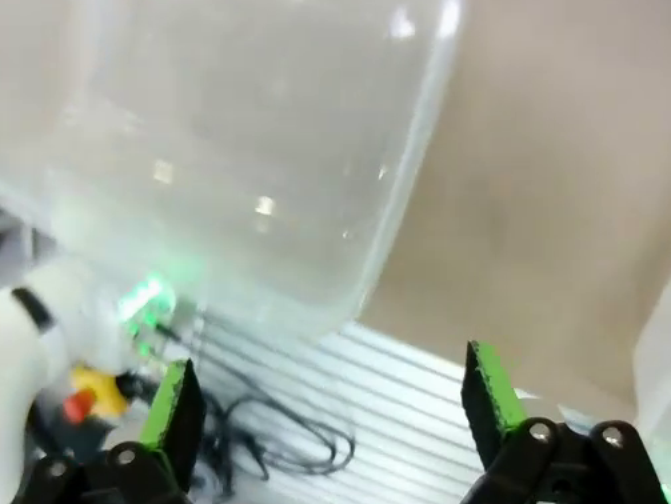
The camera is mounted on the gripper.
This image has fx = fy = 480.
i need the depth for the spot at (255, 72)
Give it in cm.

Looks like 30.7 cm.

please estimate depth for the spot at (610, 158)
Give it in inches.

It's about 10.2 in away.

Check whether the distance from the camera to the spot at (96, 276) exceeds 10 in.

yes

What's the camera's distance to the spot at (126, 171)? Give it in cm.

Roughly 36.9 cm.

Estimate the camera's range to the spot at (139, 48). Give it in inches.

Roughly 12.8 in.

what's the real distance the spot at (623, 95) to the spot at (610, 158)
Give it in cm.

Looks like 4.0 cm.

